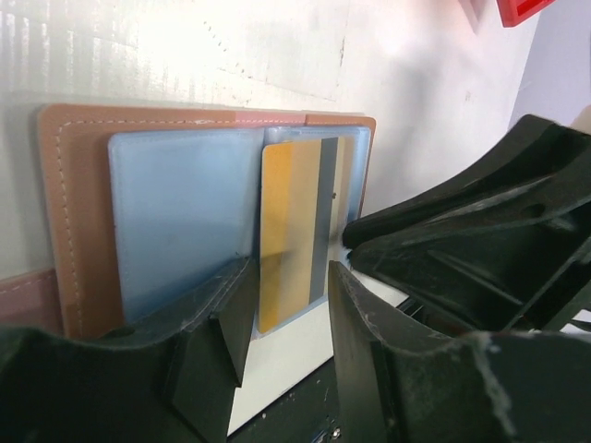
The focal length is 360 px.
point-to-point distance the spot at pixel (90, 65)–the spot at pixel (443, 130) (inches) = 11.7
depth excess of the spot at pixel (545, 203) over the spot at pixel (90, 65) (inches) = 2.4
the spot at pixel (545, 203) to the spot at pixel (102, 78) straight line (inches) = 6.6
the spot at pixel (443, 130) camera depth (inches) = 12.6
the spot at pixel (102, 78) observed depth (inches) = 3.6
